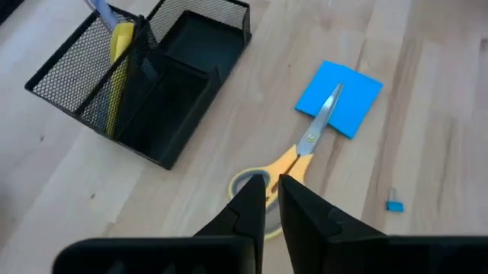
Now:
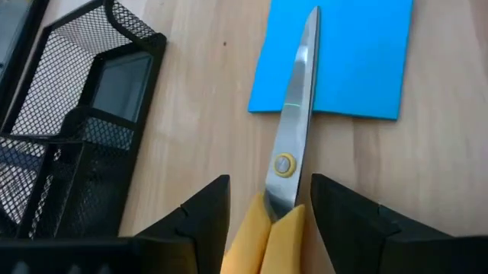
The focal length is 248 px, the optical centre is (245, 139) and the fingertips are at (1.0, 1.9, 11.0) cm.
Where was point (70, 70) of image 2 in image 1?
[173, 11]
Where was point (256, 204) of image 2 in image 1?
[294, 148]
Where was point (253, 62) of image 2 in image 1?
[303, 84]
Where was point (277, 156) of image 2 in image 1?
[308, 133]
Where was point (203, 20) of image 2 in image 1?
[279, 44]
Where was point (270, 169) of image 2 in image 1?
[303, 137]
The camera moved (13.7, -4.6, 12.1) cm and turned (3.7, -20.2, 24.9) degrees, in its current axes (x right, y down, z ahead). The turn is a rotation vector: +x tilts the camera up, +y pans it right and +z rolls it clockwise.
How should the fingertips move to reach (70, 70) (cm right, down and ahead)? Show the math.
Match in image 1: (173, 11)
Lens distortion: small
Corrected for the turn = (173, 11) rotated by (-3.7, 20.2, -24.9) degrees = (221, 58)
Disparity in x = 221 − 70 = 151 px
Pixels from centre = 221 − 245 = -24 px
Depth = (focal length × move right − pixels from centre × move ahead) / disparity = (248 × 13.7 − (-24) × 12.1) / 151 = (3397.6 − (-290.4)) / 151 = 3688 / 151 = 24.4 cm
Right of the camera ≈ -17.5 cm
Down from the camera ≈ -6.9 cm
From the fingertips = (right, down, depth) − fingertips = (-17.5, -6.9, 24.4) − (1.0, 1.9, 11.0) = (-18.5, -8.8, 13.4) cm
If I closed now, would that point be between the fingertips? no
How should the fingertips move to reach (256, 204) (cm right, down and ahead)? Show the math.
Match in image 1: (294, 148)
Lens distortion: small
Corrected for the turn = (294, 148) rotated by (-3.7, 20.2, -24.9) degrees = (396, 121)
Disparity in x = 396 − 256 = 140 px
Pixels from centre = 396 − 245 = 151 px
Depth = (focal length × move right − pixels from centre × move ahead) / disparity = (248 × 13.7 − 151 × 12.1) / 140 = (3397.6 − 1827.1) / 140 = 1570.5 / 140 = 11.2 cm
Right of the camera = (x − centre x) × depth / focal length = (256 − 245) × 11.2 / 248 = 0.5 cm
Down from the camera = (y − centre y) × depth / focal length = (204 − 139) × 11.2 / 248 = 2.9 cm
From the fingertips = (right, down, depth) − fingertips = (0.5, 2.9, 11.2) − (1.0, 1.9, 11.0) = (-0.5, 1.0, 0.2) cm
If I closed now, would that point be between the fingertips? maybe
